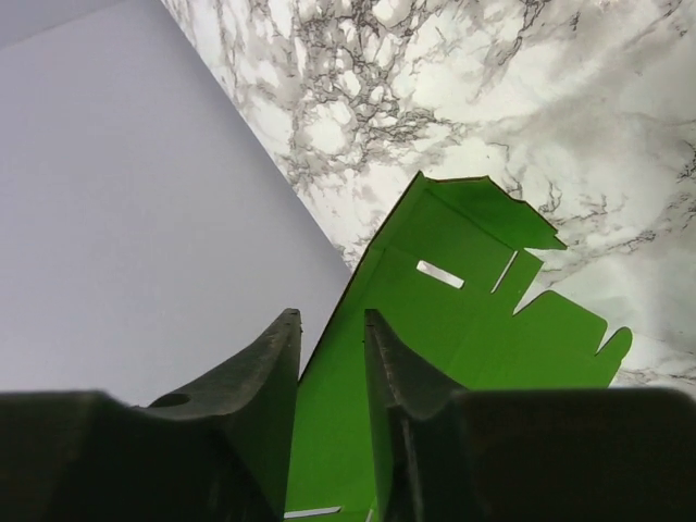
Seen from the camera, the point at x=427, y=67 lies at a depth of 28.1 centimetres.
Seen from the camera, the point at x=29, y=172 lies at a depth of 55.9 centimetres.
In camera coordinates, the point at x=670, y=328 has a depth of 25.3 centimetres.
